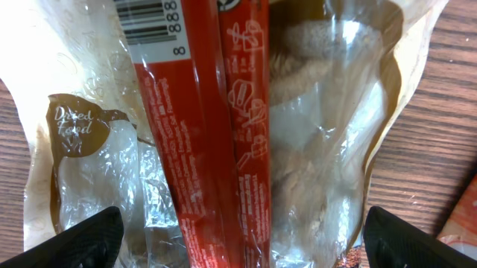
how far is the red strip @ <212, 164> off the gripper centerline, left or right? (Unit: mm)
Left: 5mm.
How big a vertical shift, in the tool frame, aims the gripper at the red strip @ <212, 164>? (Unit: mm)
Up: 40mm.
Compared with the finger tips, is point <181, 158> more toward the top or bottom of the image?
Top.
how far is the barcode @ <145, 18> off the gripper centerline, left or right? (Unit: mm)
Left: 16mm.
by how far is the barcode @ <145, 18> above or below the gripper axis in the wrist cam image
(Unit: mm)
Up: 72mm.
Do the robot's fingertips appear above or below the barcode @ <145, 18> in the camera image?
Below.
